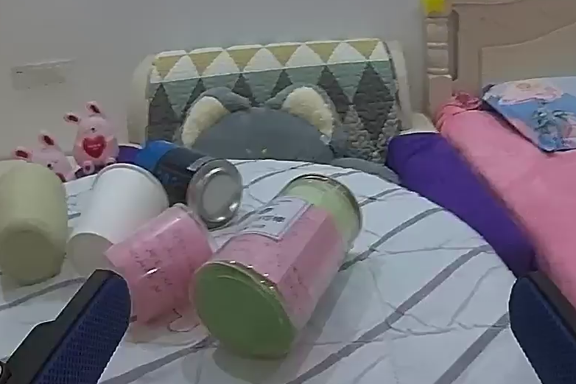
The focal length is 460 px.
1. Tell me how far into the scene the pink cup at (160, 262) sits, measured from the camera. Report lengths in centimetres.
26.7 cm.
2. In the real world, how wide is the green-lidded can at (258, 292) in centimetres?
6.0 cm.
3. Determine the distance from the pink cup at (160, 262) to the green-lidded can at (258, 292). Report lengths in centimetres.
8.3 cm.
